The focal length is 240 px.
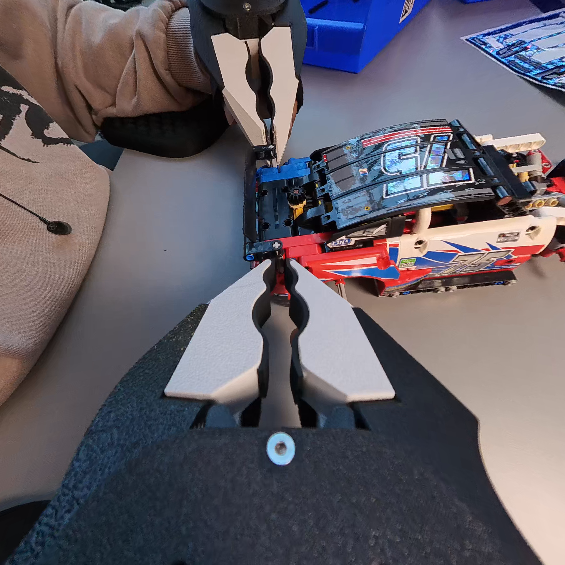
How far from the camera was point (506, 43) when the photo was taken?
1.009 feet

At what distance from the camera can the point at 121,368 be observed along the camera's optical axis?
0.600 feet

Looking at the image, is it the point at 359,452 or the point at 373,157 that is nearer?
the point at 359,452

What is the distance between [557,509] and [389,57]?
480mm

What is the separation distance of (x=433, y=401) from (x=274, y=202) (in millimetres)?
150

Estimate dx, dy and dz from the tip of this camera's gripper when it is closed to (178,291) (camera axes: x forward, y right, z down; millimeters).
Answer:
(55, -91, 23)

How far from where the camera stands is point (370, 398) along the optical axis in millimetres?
63

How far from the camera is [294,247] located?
15.3 centimetres

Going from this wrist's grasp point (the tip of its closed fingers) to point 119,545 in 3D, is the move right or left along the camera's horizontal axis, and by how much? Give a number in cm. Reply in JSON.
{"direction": "left", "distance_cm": 2.6}

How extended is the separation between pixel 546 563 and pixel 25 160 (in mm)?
438

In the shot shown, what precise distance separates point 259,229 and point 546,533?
8.73 inches

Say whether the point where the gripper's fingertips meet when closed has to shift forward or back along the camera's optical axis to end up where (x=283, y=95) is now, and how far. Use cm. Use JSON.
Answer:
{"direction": "forward", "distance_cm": 3.4}

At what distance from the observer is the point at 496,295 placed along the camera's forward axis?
0.559ft

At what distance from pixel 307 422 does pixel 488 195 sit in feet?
0.535

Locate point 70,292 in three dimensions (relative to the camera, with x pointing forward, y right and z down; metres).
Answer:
(0.211, -0.189, 0.009)

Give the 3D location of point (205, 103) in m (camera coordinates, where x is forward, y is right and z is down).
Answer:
(0.308, -0.099, -0.232)

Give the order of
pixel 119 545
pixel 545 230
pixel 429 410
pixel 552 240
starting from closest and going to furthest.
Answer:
pixel 119 545 < pixel 429 410 < pixel 545 230 < pixel 552 240

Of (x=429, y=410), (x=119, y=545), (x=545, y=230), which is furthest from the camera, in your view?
(x=545, y=230)

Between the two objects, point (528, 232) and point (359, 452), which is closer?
point (359, 452)

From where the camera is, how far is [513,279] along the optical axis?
0.527 feet

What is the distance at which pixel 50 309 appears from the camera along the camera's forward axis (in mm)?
195

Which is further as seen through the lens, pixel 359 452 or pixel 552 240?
pixel 552 240

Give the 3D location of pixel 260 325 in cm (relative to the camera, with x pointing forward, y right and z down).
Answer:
(11.1, -1.0, 2.0)

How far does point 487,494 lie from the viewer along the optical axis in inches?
1.83

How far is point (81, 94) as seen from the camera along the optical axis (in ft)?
0.996

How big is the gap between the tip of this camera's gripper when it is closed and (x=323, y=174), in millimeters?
71

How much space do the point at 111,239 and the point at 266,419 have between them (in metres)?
0.234
